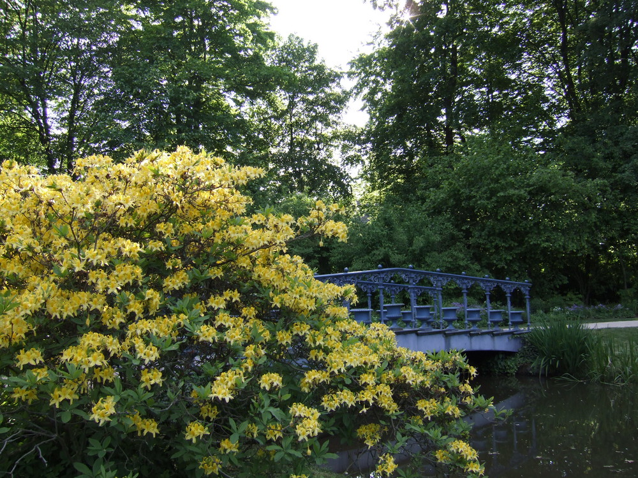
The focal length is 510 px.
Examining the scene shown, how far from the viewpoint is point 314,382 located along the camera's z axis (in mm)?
2680

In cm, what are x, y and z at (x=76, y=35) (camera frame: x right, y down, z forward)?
(-757, -636, 1595)

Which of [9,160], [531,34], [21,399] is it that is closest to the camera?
[21,399]

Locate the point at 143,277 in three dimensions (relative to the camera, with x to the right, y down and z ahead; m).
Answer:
(-0.88, 0.19, 2.58)

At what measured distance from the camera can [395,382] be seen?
10.2 ft

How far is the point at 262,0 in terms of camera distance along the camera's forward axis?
66.5 feet

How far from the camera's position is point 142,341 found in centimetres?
228

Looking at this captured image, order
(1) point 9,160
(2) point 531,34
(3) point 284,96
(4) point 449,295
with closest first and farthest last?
(1) point 9,160
(4) point 449,295
(2) point 531,34
(3) point 284,96

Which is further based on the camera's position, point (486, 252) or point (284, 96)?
point (284, 96)

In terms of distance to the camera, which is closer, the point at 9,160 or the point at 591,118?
the point at 9,160

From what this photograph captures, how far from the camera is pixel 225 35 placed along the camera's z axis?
18422 mm

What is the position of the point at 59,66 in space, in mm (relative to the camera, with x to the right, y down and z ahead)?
(-8467, -5635, 16703)

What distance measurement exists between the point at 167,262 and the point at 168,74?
16070 mm

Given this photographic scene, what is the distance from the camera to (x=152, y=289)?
251cm

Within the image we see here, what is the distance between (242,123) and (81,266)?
1743 cm

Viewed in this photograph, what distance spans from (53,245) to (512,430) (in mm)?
7005

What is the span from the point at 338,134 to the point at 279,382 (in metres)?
24.7

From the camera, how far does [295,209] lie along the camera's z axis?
1538cm

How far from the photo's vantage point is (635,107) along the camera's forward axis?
606 inches

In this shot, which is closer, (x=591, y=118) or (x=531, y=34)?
(x=591, y=118)

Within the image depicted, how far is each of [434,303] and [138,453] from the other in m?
8.00

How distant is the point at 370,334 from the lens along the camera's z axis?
340 cm

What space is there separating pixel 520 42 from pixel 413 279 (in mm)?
14280
